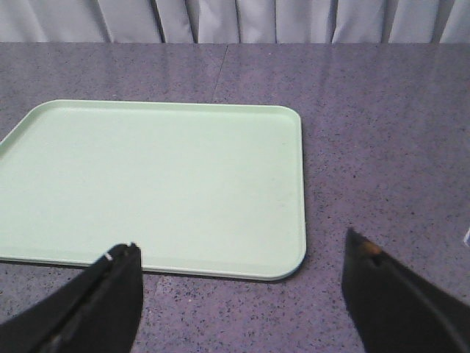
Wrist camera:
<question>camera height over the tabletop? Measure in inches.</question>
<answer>11.1 in</answer>
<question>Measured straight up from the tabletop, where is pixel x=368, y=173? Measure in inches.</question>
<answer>0.0 in</answer>
